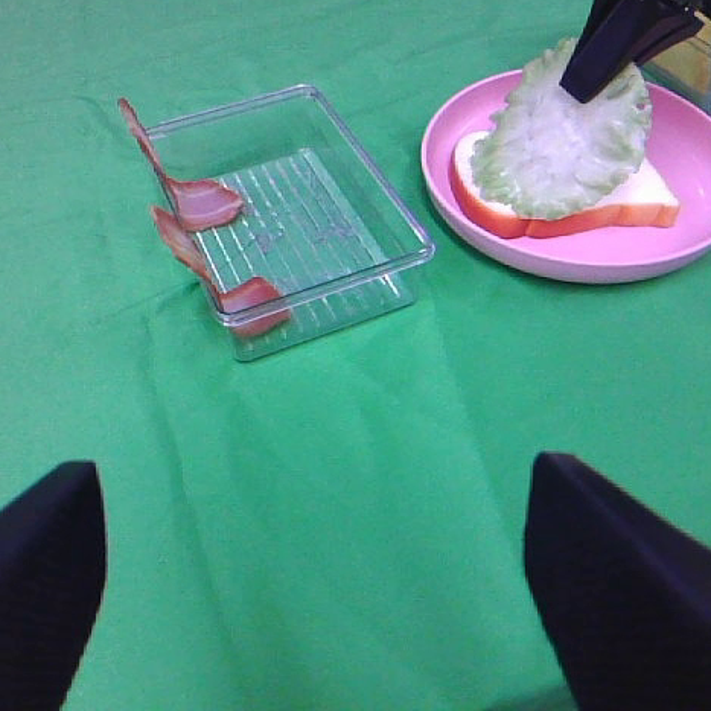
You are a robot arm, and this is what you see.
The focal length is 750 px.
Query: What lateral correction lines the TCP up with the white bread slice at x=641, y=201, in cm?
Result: Something like 21.8 centimeters right.
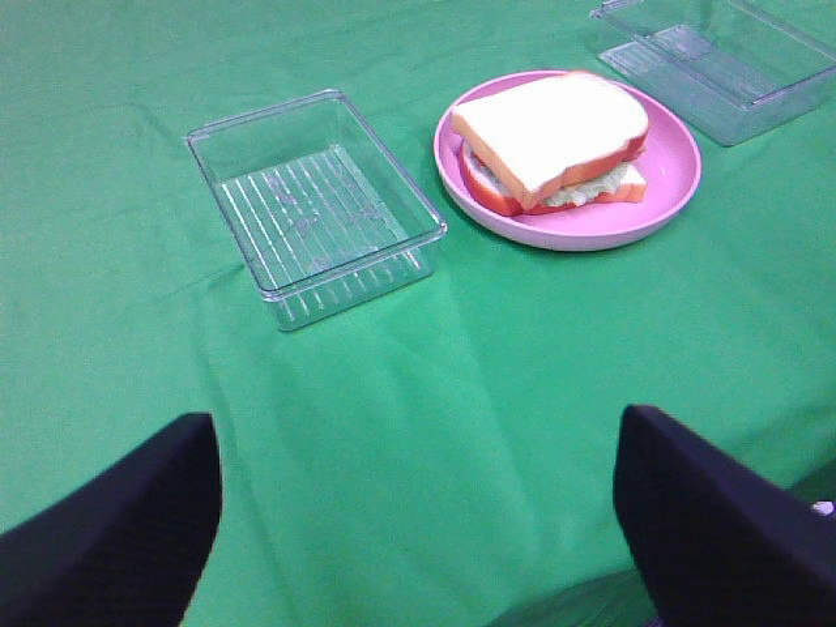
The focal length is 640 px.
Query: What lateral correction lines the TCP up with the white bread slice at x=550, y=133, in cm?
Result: Something like 11.0 centimeters right.
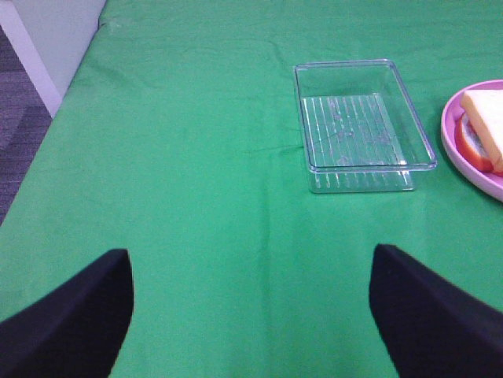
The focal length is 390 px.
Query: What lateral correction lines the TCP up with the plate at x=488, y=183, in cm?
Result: Something like 25.8 centimeters right.
